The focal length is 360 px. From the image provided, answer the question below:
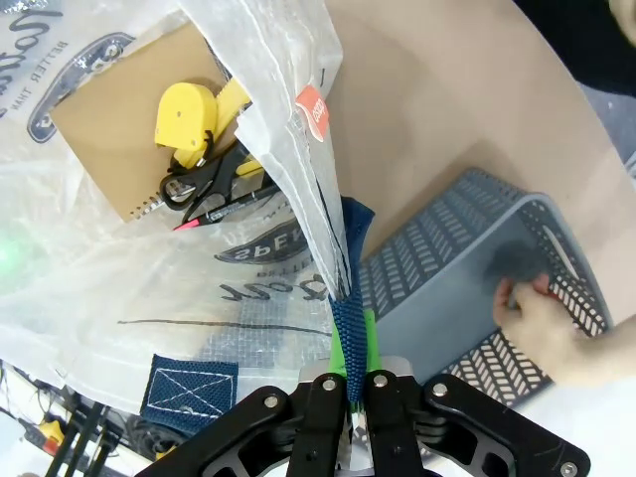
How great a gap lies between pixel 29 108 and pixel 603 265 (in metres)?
0.66

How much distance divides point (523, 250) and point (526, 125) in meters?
0.15

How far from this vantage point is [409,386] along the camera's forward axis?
0.10 m

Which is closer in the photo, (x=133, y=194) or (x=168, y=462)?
(x=168, y=462)

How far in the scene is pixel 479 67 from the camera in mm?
298

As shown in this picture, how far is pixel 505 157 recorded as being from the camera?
0.34 meters

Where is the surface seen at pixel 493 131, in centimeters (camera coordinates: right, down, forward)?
(17.8, -11.6, 32.6)

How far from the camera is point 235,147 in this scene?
0.30 metres

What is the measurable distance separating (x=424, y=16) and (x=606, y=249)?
0.38 m

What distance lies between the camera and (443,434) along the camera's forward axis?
0.09 metres

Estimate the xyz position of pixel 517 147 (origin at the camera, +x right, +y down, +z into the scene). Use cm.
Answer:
(20.9, -10.3, 33.1)

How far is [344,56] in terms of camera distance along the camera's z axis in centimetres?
30.2

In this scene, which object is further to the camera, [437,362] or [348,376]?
[437,362]

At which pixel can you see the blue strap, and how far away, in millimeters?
[352,364], 106 millimeters

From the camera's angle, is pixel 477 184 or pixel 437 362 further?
pixel 437 362

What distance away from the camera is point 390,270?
327 millimetres

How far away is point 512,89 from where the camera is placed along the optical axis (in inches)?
12.01

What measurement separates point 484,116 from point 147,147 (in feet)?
1.07
